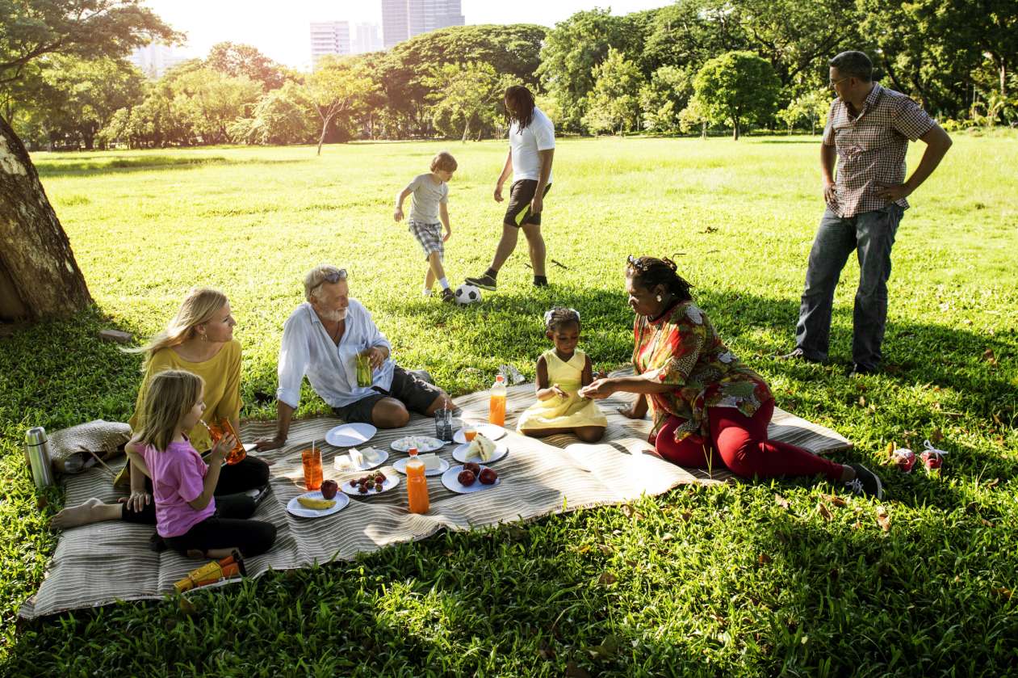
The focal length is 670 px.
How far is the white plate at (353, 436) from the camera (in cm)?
471.1
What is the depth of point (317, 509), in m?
3.79
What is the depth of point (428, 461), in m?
4.23
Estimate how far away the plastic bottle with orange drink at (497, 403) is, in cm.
477.3
